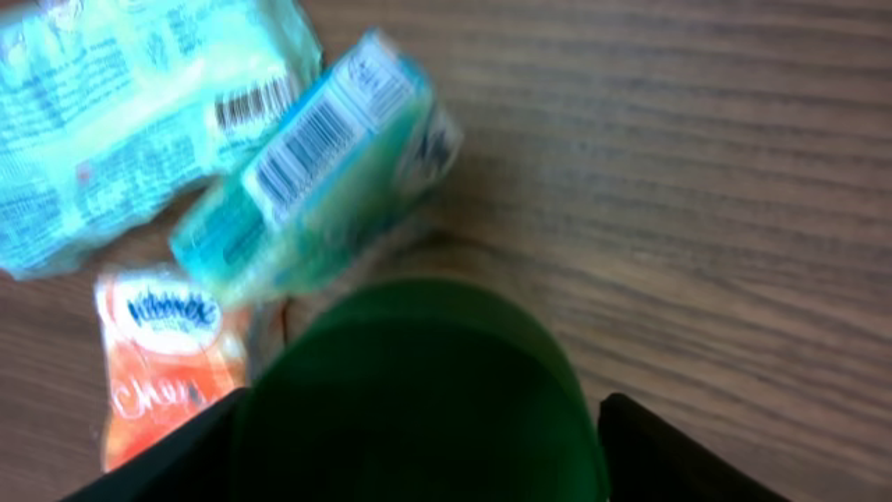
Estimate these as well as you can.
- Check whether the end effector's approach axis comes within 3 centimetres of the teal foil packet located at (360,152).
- no
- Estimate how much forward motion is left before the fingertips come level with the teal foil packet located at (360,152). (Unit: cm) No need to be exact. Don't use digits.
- three centimetres
